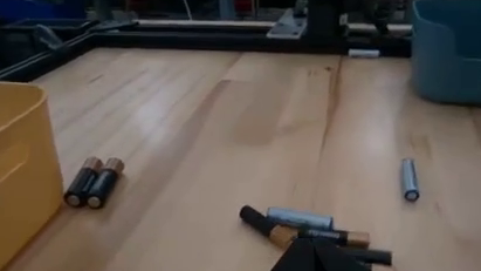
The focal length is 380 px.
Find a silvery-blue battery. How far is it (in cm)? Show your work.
Pixel: (286, 216)
Opposite edges: (267, 213), (332, 225)
Apparent size = √((332 − 267)² + (225 − 213)²) = 66 px
True size ≈ 4.3 cm
Distance = focal length × true size ÷ apparent size = 380 × 4.3 ÷ 66 = 24.8 cm
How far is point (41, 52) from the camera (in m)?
0.542
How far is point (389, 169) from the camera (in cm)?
30.2
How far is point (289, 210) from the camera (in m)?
0.248
